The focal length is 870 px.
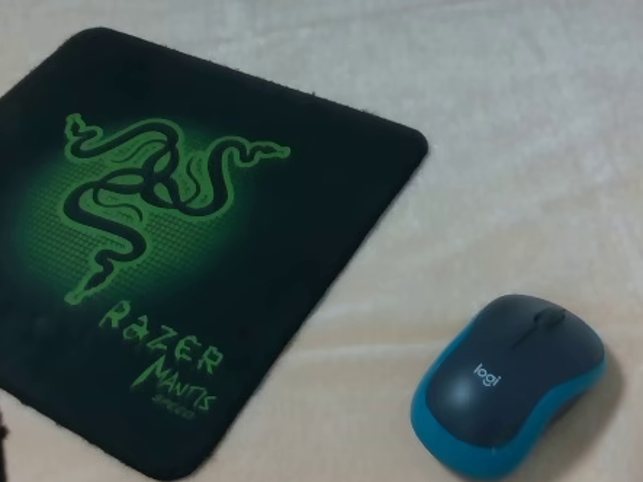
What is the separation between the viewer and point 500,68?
560 mm

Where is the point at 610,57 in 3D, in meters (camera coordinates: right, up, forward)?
(0.182, 0.116, 0.555)

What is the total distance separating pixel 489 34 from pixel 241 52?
0.169 meters

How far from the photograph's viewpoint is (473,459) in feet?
1.213

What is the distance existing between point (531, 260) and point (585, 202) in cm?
5.1

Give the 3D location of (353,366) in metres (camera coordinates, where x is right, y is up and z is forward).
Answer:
(0.015, -0.061, 0.428)

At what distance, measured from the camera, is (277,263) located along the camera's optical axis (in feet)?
1.548

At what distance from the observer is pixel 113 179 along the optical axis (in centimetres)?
52.7

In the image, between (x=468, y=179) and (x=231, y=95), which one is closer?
(x=468, y=179)

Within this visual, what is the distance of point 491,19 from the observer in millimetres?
595

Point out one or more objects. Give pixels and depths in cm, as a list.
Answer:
- teal mouse (513, 386): 36.9 cm

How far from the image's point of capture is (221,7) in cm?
64.0

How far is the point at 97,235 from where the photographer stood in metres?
0.498

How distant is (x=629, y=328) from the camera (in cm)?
42.4

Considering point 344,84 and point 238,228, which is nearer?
point 238,228

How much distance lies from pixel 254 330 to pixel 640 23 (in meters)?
0.331

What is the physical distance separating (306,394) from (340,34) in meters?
0.283
